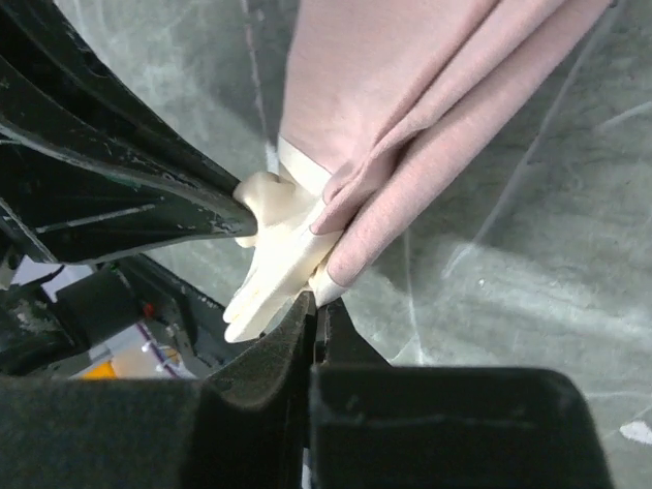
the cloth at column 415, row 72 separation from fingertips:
7.6 centimeters
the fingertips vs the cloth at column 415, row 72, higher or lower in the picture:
lower
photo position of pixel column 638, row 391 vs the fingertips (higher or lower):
lower
